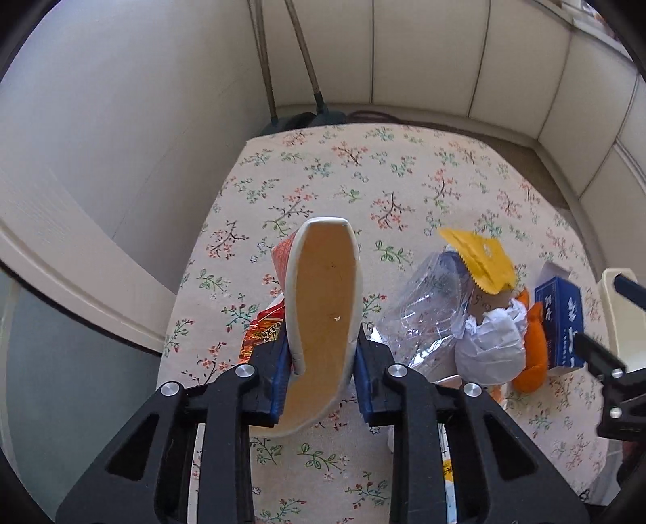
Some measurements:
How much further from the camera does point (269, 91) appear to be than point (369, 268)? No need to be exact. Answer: That's about 0.37 meters.
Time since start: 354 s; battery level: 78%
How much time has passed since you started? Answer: 354 s
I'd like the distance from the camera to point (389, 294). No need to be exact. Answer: 0.25 meters.
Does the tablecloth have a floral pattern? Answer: Yes, it does
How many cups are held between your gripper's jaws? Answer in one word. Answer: One
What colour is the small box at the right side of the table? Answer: Blue and white
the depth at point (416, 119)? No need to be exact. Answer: Around 0.85 meters.
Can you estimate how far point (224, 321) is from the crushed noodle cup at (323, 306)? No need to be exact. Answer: My estimate is 0.18 meters.
